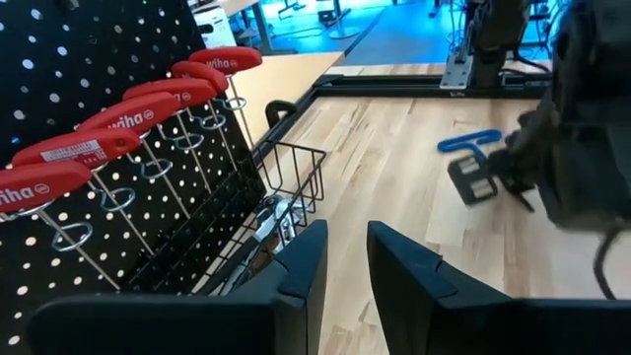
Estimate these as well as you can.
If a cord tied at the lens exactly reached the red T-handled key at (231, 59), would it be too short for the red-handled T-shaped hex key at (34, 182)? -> No
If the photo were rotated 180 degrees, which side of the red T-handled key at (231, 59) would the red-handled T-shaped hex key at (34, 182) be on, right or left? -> Right
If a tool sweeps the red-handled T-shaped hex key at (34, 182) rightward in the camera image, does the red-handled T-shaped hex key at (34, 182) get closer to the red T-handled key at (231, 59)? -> Yes
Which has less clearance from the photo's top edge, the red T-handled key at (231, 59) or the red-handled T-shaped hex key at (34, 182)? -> The red T-handled key
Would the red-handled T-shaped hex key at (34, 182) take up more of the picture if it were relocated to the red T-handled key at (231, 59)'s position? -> No
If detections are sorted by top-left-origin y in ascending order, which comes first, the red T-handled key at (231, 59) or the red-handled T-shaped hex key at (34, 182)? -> The red T-handled key
